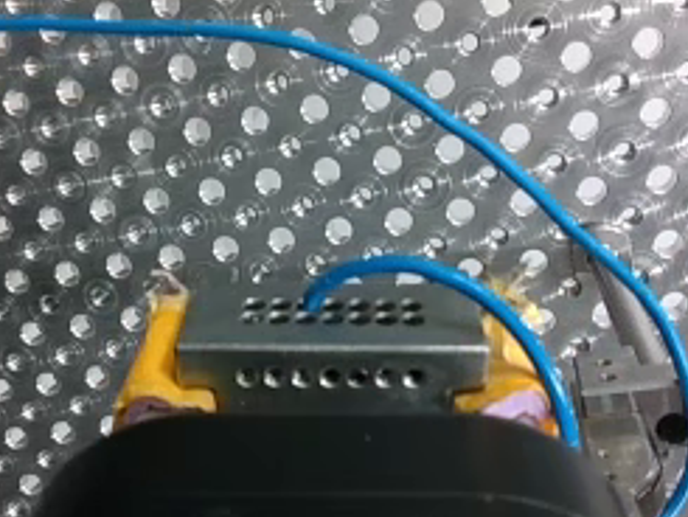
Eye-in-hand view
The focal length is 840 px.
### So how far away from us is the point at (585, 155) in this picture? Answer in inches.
10.1 in.

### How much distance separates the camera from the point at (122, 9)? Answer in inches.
10.6 in.

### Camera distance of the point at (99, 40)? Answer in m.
0.273 m.

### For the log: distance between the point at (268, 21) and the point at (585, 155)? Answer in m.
0.106 m.

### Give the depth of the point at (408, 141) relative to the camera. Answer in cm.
26.5 cm.

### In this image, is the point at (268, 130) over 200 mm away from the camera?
Yes.

